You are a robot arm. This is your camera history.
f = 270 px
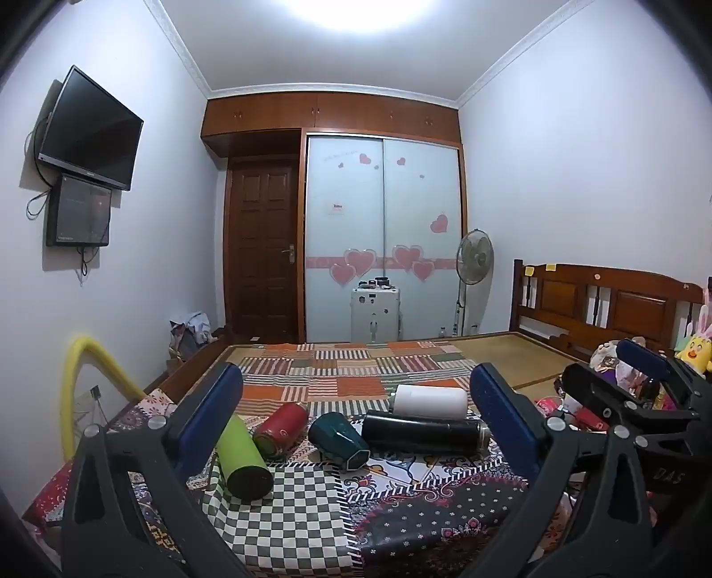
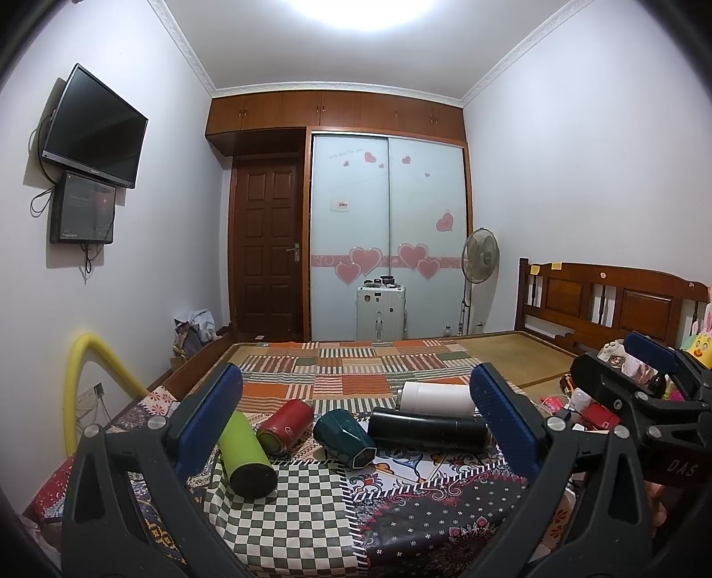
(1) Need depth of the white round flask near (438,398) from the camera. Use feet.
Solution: 1.4 feet or so.
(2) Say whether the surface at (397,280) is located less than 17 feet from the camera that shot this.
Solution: yep
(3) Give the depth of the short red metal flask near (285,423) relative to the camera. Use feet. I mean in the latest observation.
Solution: The short red metal flask near (285,423) sits about 1.2 feet away.
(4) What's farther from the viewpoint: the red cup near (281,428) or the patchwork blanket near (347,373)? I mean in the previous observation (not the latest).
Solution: The patchwork blanket lies farther out.
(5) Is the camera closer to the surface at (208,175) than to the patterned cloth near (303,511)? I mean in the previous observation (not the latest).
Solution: nope
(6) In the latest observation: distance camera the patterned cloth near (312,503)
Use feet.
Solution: Estimated at 0.9 feet.
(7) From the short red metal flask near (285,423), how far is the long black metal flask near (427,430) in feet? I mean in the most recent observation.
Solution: Around 0.7 feet.
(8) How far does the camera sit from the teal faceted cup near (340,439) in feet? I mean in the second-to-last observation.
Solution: The depth is 1.1 feet.
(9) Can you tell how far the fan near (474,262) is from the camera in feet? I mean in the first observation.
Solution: It's about 6.3 feet away.
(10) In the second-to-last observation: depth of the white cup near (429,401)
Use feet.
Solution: The white cup near (429,401) sits about 1.4 feet away.
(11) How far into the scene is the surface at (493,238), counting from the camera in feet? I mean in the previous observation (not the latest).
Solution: 6.6 feet, roughly.
